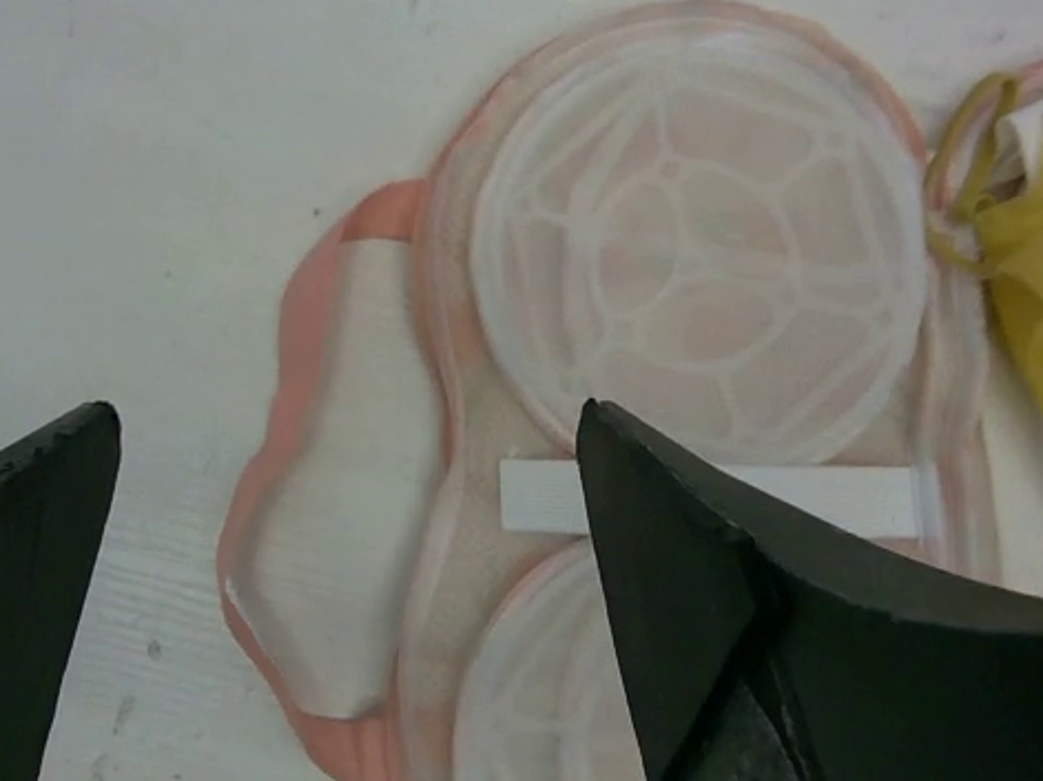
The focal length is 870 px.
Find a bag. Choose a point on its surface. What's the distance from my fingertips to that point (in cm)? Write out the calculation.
Where the fingertips would meet: pixel (360, 417), depth: about 14.8 cm
Bag: pixel (667, 224), depth: about 29.7 cm
Forward = object depth - fingertip depth = 29.7 - 14.8 = 14.9 cm
Right of the fingertips: about 9.7 cm
Down from the fingertips: about -4.2 cm
Straight-line distance = sqrt(forward^2 + right^2 + down^2) = sqrt(14.9^2 + 9.7^2 + (-4.2)^2) = 18.3 cm
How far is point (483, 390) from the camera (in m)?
0.290
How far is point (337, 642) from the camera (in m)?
0.280
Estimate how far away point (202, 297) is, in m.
0.295
